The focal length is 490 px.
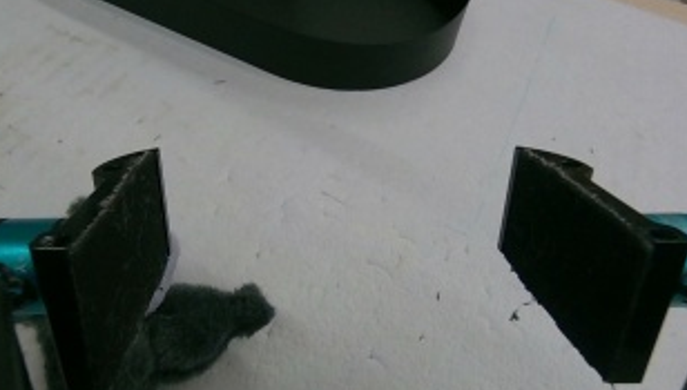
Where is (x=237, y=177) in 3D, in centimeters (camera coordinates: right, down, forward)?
(-4.8, -0.8, 21.7)

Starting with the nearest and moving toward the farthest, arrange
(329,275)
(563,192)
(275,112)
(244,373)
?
(563,192) → (244,373) → (329,275) → (275,112)

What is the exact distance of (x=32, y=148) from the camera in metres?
0.210

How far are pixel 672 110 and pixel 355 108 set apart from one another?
18.0cm

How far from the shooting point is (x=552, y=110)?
0.276 m

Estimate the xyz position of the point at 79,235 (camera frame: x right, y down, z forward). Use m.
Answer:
(-0.041, 0.006, 0.071)

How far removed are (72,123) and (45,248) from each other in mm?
184

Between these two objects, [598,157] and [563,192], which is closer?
[563,192]

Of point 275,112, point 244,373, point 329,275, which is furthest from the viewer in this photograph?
point 275,112

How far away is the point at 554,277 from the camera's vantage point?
98 mm

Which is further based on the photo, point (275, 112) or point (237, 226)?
point (275, 112)

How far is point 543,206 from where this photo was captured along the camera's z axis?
10.1 centimetres

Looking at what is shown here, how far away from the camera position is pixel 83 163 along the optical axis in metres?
0.209

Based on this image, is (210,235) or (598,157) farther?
(598,157)

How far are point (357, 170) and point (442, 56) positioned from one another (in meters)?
0.099

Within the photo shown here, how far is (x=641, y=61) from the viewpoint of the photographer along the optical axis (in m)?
0.319

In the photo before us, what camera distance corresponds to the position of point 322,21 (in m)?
0.302

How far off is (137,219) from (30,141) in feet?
0.533

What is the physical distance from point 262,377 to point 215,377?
16 millimetres

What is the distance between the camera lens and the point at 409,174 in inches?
9.14

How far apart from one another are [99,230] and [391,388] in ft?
0.409

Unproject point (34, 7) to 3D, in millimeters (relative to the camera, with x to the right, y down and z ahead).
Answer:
(-185, -113, 274)

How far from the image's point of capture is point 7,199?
191 mm
